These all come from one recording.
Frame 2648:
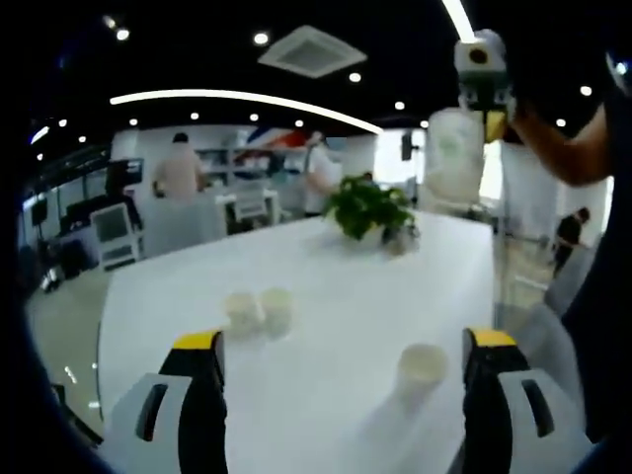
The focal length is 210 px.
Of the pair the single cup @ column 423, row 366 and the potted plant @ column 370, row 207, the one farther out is the potted plant.
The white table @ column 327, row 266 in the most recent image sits 0.756 m from the camera.
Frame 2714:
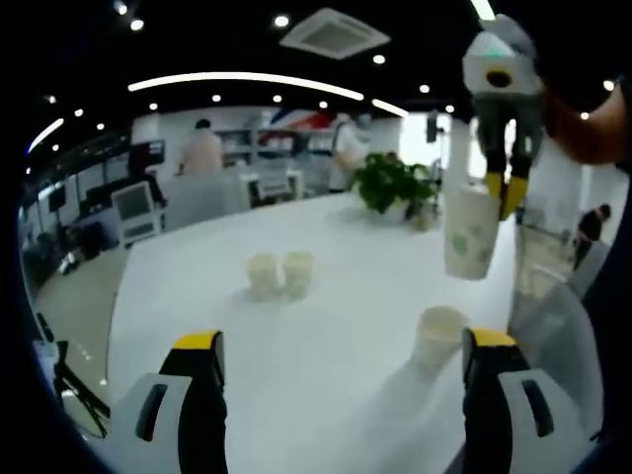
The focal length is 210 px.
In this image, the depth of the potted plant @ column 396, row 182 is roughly 0.759 m.
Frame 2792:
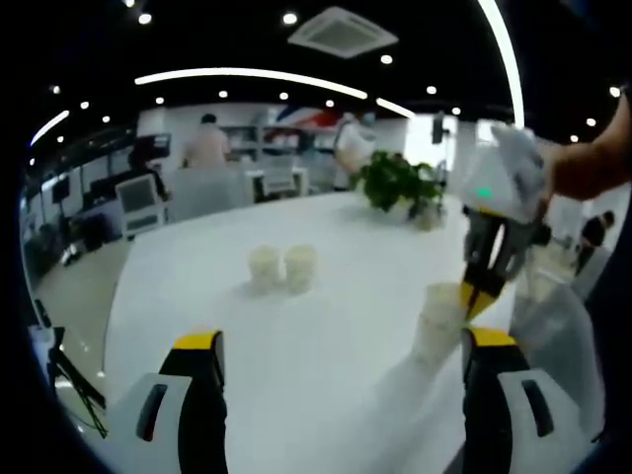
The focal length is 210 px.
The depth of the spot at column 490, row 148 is 0.119 m.
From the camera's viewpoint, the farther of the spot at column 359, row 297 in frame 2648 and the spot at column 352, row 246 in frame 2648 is the spot at column 352, row 246 in frame 2648.
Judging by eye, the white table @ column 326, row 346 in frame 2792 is 0.308 m from the camera.
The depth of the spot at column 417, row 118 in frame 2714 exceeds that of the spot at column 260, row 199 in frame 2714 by 2.186 m.
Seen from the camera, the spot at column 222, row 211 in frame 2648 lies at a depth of 2.549 m.
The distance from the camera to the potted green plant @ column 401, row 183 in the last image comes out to 0.762 m.
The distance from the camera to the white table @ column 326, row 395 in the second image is 0.234 m.
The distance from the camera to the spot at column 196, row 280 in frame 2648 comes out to 0.586 m.
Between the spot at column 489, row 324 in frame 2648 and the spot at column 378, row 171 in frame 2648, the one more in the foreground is the spot at column 489, row 324 in frame 2648.
